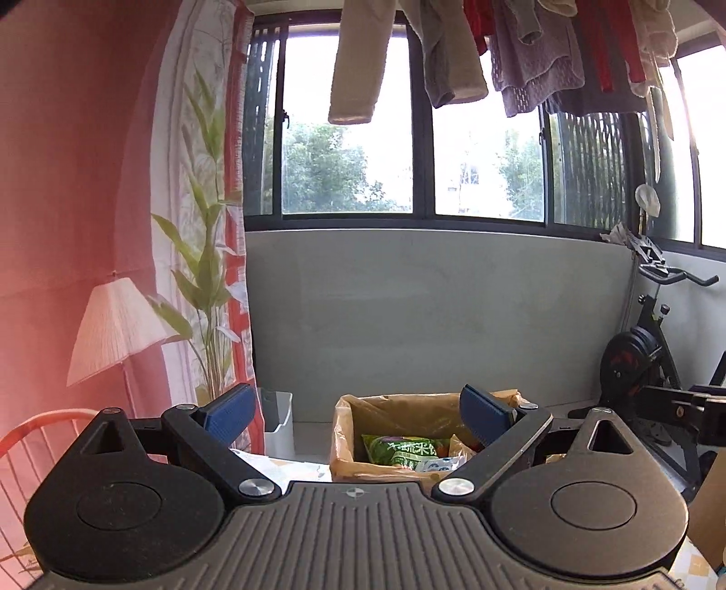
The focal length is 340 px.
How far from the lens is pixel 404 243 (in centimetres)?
158.6

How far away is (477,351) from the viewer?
1.725m

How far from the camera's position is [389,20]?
41.33 inches

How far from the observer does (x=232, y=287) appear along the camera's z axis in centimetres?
79.7

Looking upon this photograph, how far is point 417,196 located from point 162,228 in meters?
1.414

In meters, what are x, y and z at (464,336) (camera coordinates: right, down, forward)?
(0.566, 0.140, 1.703)

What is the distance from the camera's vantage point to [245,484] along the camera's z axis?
2.42 inches

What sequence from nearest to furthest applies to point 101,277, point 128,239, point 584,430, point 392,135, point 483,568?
point 483,568, point 584,430, point 101,277, point 128,239, point 392,135

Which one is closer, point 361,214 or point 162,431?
point 162,431

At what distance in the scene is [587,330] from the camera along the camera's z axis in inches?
67.04

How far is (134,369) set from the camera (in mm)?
435

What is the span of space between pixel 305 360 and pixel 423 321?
2.044ft

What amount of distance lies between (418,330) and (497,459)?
1643 millimetres

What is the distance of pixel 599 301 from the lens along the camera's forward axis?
65.29 inches

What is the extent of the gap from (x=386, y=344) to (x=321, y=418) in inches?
21.42

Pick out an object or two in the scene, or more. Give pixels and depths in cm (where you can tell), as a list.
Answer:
- white bin (279, 422)
- lamp (113, 327): 39.1 cm

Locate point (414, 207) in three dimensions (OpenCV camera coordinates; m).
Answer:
(0.309, -0.524, 1.689)

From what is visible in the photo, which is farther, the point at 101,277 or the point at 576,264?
the point at 576,264
